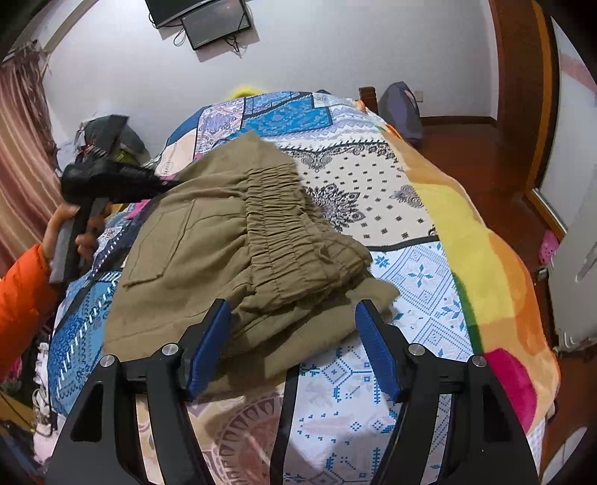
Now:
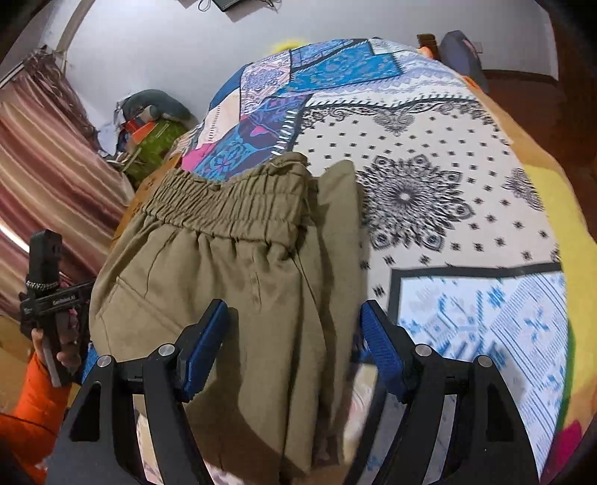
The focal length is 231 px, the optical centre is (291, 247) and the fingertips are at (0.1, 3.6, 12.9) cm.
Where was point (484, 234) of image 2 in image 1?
[371, 228]
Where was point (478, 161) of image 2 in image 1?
[374, 184]
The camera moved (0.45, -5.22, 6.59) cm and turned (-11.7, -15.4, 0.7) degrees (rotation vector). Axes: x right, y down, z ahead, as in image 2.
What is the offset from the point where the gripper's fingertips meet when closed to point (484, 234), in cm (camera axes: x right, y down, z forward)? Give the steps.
Same point in image 1: (371, 228)
Lens distortion: significant, but it mostly cancels in the depth
Without the rotation = (371, 228) rotated by (11.7, 15.4, -0.7) degrees = (455, 170)
Shift in y = 170 − 234 = -64 px
Pixels from centre = 170 − 247 = -77 px
Depth = (focal length × move down − pixels from centre × move ahead) / shift = (231 × (-5.22) − (-77) × 6.59) / (-64) = (-1205.82 − (-507.43)) / (-64) = -698.39 / (-64) = 10.9 cm
Right of the camera ≈ 12.4 cm
Down from the camera ≈ -0.8 cm
From the fingertips = (right, down, depth) − fingertips = (12.4, -0.8, 10.9) − (0.1, 3.6, 12.9) = (12.3, -4.4, -2.0) cm
Would closing now pinch that exact spot? no
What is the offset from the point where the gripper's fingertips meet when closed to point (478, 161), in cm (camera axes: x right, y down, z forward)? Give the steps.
Same point in image 1: (374, 184)
Lens distortion: too large to triangulate
Depth by eye ≈ 13.6 cm
Right of the camera ≈ 15.7 cm
Down from the camera ≈ -7.2 cm
From the fingertips = (right, down, depth) − fingertips = (15.7, -7.2, 13.6) − (0.1, 3.6, 12.9) = (15.6, -10.8, 0.7) cm
Would closing now pinch that exact spot? no
